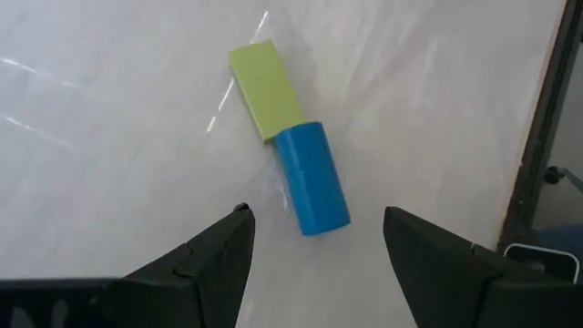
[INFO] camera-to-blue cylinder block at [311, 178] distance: 0.17 metres
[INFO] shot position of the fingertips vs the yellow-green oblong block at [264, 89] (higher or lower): lower
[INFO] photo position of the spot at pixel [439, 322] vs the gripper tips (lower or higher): lower
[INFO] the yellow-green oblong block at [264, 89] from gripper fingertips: 0.11 metres
